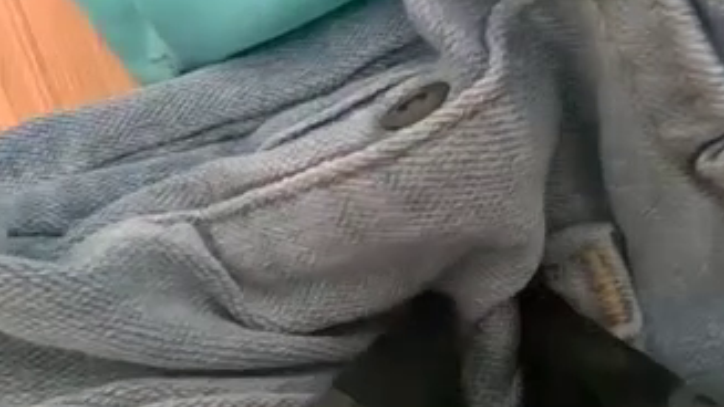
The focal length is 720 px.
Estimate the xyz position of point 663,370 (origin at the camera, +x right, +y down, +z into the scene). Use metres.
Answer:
(0.033, 0.018, 0.075)

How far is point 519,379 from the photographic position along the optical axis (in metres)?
0.10

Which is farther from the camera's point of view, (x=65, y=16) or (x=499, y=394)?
(x=65, y=16)

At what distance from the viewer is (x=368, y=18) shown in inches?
3.89

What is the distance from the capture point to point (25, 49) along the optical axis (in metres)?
0.15

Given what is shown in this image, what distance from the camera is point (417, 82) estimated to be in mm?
91

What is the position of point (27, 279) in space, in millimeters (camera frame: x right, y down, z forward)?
(-41, 9, 91)

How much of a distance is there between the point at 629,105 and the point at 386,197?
32mm

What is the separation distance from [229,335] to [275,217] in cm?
1.8

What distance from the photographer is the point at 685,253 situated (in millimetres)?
89

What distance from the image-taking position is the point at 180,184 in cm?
9.6

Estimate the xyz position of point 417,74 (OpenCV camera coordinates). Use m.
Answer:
(0.007, -0.017, 0.093)

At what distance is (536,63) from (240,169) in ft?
0.13

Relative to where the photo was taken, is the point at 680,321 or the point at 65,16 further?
the point at 65,16

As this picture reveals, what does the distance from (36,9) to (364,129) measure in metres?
0.10

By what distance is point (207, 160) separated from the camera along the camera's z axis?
10.2 cm

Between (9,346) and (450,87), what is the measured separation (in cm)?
6.6

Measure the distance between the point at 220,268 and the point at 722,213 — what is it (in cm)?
6.4

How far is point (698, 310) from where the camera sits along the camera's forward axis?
90 millimetres

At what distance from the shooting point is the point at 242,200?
0.09 meters
